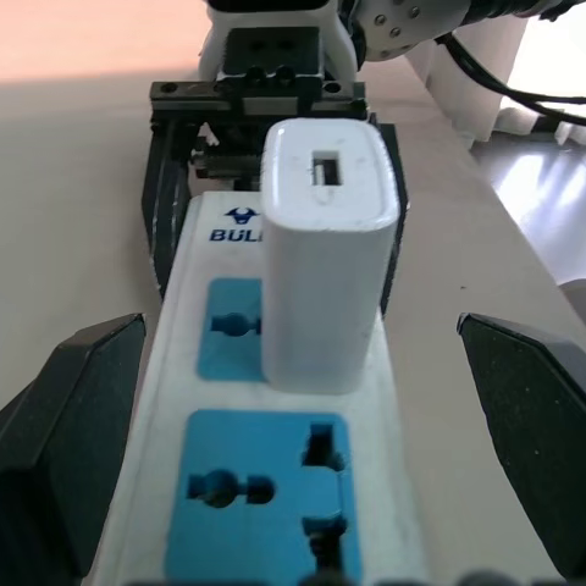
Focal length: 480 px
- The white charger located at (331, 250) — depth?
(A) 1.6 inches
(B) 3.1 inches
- B
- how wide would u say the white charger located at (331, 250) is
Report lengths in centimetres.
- 2.1 centimetres
